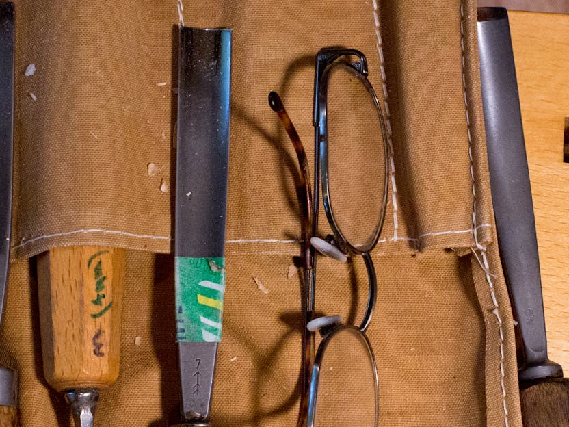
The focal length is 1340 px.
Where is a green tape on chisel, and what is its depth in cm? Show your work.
Position in the image: (199, 298)
Opposite edges: (199, 342), (200, 257)
Apparent size = √((200 - 199)² + (342 - 257)²) = 85 px
Actual size ≈ 2.3 cm
Depth = focal length × actual size / apparent size = 1340 × 2.3 / 85 = 36.3 cm
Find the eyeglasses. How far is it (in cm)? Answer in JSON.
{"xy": [342, 344], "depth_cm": 37.4}
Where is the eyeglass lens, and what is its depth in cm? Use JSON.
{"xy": [341, 424], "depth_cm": 37.7}
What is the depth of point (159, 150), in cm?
38.2
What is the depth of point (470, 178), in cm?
37.9
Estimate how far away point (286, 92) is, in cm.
38.6
